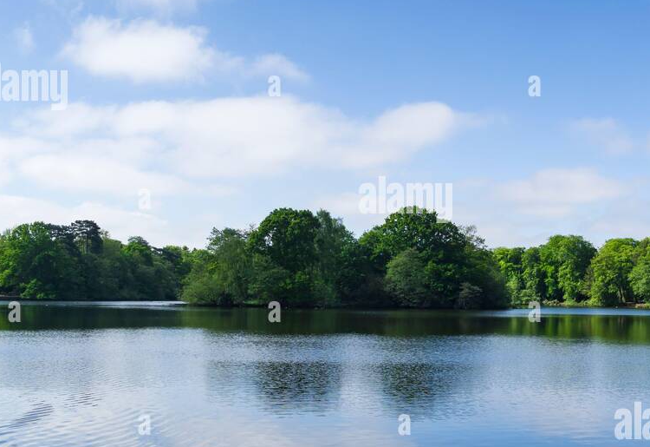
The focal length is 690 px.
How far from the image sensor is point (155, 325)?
5472cm

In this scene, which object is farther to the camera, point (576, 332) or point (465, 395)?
point (576, 332)

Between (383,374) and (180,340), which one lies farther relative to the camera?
(180,340)

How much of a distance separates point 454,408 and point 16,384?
13.4 meters

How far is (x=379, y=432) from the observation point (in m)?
15.2

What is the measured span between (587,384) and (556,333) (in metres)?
27.7

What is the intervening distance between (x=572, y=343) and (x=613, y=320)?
36.2 metres

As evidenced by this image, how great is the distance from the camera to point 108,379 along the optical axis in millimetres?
23495

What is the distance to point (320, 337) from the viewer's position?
43.7 metres

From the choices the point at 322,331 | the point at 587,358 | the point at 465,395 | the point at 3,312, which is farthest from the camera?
the point at 3,312

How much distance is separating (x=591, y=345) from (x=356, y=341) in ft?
44.8

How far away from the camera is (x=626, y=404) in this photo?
18086mm

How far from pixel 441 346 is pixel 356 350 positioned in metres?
5.34

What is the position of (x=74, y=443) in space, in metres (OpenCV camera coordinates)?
(-4.93, 4.41, 14.32)

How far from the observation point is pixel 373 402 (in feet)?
62.9

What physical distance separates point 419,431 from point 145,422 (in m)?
6.35

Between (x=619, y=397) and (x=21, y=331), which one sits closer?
(x=619, y=397)

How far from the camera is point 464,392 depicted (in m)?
20.8

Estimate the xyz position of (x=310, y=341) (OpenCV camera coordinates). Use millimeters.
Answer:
(-757, 6869, 40241)

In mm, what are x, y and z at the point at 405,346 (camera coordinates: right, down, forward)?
(4383, 6688, 36958)

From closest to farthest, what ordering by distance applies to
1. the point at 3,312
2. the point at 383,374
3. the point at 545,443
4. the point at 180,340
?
1. the point at 545,443
2. the point at 383,374
3. the point at 180,340
4. the point at 3,312

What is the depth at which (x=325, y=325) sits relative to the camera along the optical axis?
189ft

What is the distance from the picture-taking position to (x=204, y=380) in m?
23.6
